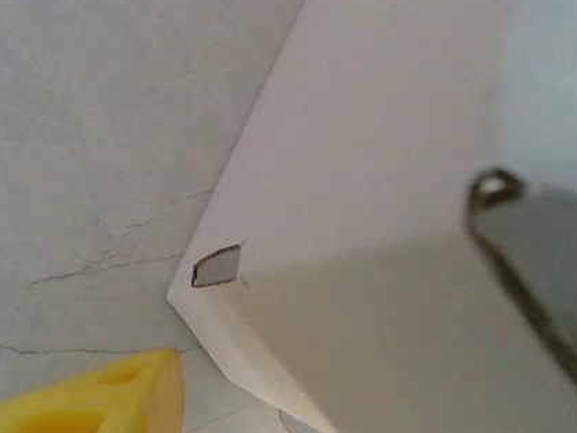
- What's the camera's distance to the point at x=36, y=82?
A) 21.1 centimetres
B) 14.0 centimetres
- B) 14.0 centimetres
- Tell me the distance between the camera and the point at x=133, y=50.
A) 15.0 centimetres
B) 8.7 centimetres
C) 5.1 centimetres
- A) 15.0 centimetres
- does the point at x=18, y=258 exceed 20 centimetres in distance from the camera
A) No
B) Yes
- A) No
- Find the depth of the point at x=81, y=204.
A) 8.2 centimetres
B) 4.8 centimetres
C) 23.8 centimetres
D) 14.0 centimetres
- D) 14.0 centimetres
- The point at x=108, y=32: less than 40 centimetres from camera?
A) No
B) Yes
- B) Yes
